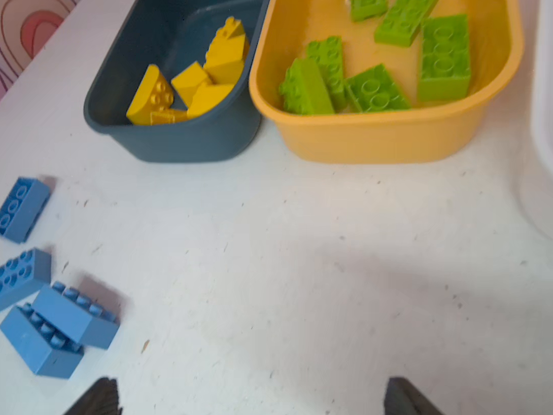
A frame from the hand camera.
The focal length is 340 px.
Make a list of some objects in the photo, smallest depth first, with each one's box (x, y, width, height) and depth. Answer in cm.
1. green toy brick: [418, 14, 53, 88]; 24.5 cm
2. blue toy brick: [32, 282, 87, 67]; 24.7 cm
3. green toy brick: [279, 58, 55, 57]; 25.6 cm
4. green toy brick: [347, 64, 63, 49]; 26.7 cm
5. green toy brick: [306, 36, 41, 75]; 29.4 cm
6. yellow toy brick: [187, 84, 47, 35]; 30.7 cm
7. yellow toy brick: [150, 109, 39, 16]; 32.1 cm
8. yellow toy brick: [204, 34, 45, 50]; 32.4 cm
9. yellow toy brick: [171, 62, 42, 45]; 32.8 cm
10. yellow toy brick: [126, 64, 48, 62]; 34.7 cm
11. yellow toy brick: [213, 17, 32, 26]; 34.9 cm

